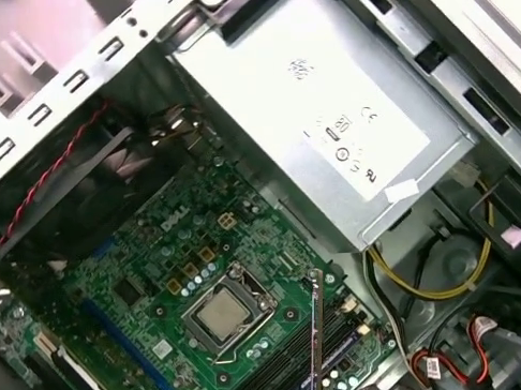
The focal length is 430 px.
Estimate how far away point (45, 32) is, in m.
0.353
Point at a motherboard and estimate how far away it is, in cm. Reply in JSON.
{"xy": [165, 342], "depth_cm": 34.4}
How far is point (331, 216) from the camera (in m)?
0.205
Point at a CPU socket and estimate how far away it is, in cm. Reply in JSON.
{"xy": [237, 305], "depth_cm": 34.0}
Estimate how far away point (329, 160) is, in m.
0.205
